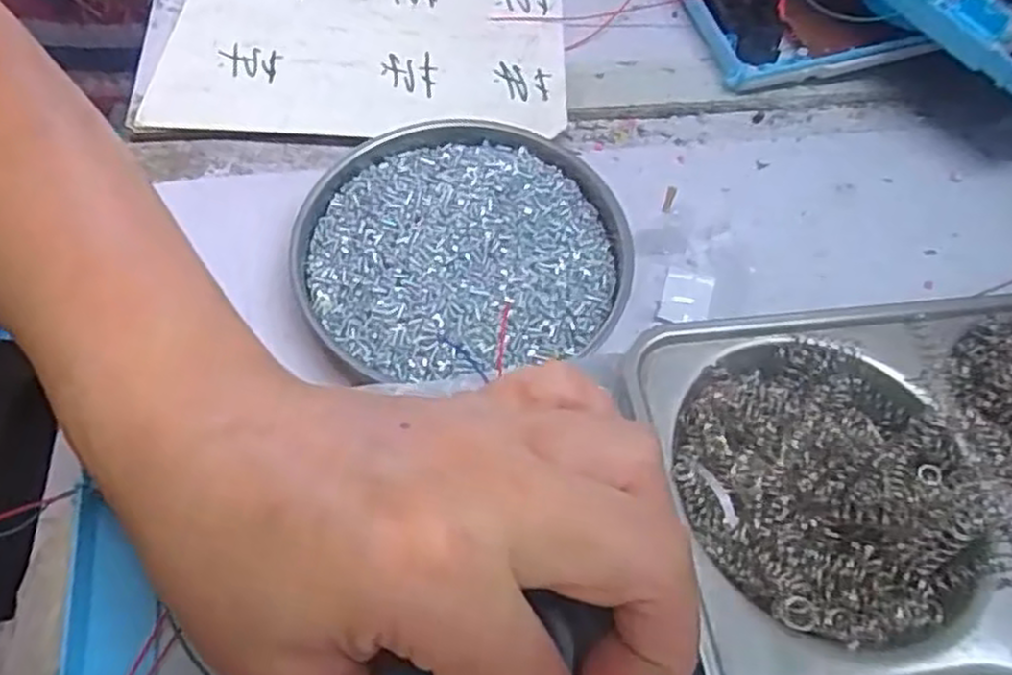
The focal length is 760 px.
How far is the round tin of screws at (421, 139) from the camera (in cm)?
32.3
